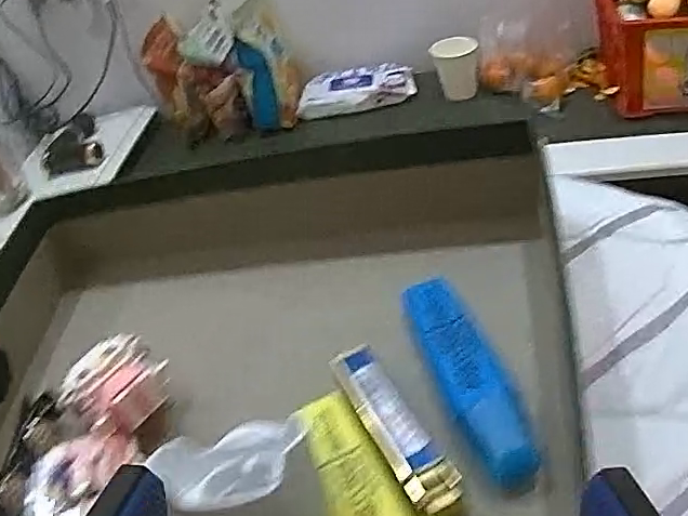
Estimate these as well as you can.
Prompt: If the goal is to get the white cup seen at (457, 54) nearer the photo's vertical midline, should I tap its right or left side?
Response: right

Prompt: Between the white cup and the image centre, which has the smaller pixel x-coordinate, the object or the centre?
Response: the centre

